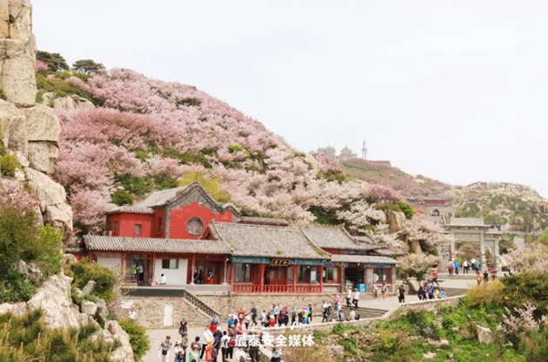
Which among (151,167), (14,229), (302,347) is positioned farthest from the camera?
(151,167)

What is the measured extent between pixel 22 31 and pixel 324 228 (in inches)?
1033

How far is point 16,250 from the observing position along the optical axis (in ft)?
53.6

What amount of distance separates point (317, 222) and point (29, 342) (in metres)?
46.0

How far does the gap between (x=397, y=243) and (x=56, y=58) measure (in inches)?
2170

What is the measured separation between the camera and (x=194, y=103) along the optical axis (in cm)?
7844

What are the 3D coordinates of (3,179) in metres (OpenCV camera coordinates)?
(-10.19, -0.05, 19.67)

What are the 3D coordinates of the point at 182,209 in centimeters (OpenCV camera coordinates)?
(-654, 202, 3719)

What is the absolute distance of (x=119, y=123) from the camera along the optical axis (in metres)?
56.3

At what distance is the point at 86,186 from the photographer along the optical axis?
139ft

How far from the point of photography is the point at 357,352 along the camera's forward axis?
26.8m

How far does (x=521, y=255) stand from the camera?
39.3m

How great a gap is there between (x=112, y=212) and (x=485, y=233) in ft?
115

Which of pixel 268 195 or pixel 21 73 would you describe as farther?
pixel 268 195

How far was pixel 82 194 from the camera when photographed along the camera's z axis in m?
40.0

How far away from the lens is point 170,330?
28.6m

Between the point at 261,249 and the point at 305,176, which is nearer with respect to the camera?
the point at 261,249

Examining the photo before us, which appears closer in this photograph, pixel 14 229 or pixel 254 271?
pixel 14 229

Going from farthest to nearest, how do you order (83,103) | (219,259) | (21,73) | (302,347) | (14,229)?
(83,103)
(219,259)
(21,73)
(302,347)
(14,229)

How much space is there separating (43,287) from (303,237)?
24075mm

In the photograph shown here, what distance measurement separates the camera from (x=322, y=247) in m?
40.6

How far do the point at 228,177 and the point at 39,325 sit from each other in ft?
148

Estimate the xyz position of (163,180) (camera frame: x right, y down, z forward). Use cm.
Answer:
(-1074, -4, 5050)
